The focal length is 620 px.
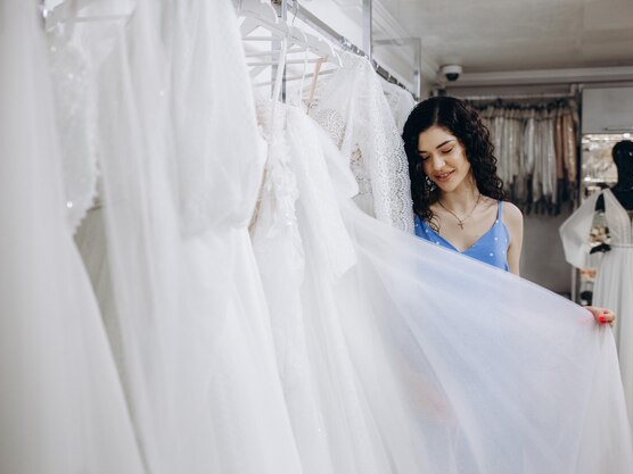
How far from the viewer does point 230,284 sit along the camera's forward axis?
98cm

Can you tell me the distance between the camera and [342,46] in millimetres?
1885

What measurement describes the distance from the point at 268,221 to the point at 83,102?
49cm

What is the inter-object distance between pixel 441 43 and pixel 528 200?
69.1 inches

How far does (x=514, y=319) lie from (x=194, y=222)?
104cm

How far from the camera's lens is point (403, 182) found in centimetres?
173

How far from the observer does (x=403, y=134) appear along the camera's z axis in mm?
1898

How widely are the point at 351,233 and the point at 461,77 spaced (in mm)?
4796

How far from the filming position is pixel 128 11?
0.96 metres

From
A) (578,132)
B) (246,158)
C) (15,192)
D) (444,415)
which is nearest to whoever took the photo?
(15,192)

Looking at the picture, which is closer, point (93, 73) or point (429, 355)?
point (93, 73)

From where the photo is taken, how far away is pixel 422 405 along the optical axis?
4.97ft

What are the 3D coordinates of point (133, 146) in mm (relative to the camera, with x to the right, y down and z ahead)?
(-254, -126, 859)

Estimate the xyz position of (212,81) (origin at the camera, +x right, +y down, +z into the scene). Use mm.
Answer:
(-154, -230, 911)

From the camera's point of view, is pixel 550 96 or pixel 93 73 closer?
pixel 93 73

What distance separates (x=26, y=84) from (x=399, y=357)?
1.06 meters

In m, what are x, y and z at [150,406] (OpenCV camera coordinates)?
(-0.24, 0.24, 0.89)

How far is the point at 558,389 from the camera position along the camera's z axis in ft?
5.35

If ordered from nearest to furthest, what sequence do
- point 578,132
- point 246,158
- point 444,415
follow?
point 246,158
point 444,415
point 578,132

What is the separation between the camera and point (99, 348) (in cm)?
80

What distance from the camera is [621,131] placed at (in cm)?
480

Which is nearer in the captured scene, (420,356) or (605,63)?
(420,356)

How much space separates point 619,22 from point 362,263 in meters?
3.36
